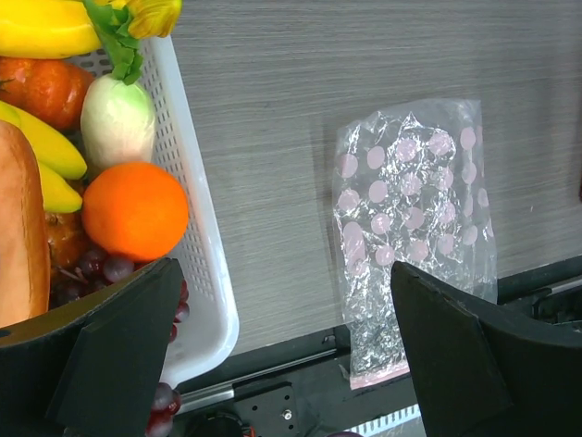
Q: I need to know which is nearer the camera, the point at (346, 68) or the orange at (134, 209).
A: orange at (134, 209)
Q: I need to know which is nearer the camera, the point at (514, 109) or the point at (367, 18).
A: point at (367, 18)
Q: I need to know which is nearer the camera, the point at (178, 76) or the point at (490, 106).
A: point at (178, 76)
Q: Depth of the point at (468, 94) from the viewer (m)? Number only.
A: 0.484
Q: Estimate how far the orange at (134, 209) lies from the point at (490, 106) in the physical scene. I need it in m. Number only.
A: 0.481
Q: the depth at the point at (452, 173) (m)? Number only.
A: 0.470
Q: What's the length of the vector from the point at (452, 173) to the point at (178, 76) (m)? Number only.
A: 0.360
